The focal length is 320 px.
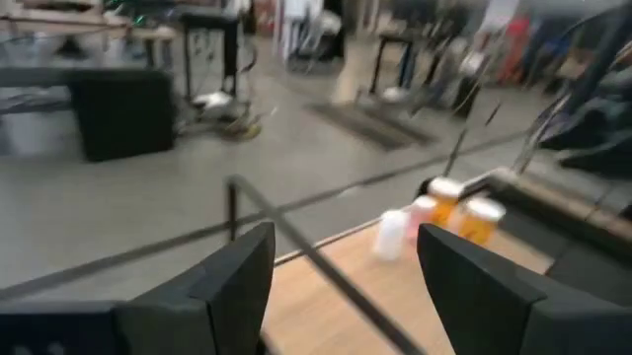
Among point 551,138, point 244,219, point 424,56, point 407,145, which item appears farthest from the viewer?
point 424,56

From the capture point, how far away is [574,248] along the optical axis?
555 mm

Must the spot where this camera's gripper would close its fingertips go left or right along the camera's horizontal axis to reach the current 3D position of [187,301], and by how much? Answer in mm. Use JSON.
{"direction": "left", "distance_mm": 34}

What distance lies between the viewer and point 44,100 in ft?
8.274

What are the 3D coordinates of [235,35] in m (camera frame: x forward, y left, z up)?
(2.660, 0.696, 1.219)

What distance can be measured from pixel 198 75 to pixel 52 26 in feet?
4.121

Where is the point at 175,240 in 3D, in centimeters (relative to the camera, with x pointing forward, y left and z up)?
(170.6, 76.8, -31.8)

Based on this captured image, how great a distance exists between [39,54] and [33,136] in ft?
2.422

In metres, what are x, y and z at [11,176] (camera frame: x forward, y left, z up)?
(2.046, 1.985, 0.030)

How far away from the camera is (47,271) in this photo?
4.668 ft

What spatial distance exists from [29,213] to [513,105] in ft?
17.703

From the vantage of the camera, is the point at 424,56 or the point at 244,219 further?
the point at 424,56

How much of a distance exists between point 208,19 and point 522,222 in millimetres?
2682

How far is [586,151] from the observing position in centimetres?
44.1

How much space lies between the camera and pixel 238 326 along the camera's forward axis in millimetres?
72

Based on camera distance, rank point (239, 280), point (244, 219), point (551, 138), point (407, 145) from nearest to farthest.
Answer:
point (239, 280)
point (551, 138)
point (244, 219)
point (407, 145)

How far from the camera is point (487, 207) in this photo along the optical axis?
0.446 metres

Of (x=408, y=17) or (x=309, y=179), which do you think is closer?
(x=309, y=179)

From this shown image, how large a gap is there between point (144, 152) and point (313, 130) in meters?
1.579

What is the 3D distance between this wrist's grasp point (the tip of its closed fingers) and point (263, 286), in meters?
0.034

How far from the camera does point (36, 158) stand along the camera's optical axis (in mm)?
2261

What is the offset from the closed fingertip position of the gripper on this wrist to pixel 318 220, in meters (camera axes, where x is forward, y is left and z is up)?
(1.871, 0.012, -0.226)

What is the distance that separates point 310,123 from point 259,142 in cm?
76.5

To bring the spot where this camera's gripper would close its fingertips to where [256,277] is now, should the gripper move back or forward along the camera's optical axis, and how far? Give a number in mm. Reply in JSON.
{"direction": "back", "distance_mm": 26}

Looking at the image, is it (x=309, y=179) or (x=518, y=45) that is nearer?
(x=309, y=179)

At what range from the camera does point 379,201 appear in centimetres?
224.3

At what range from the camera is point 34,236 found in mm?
1613
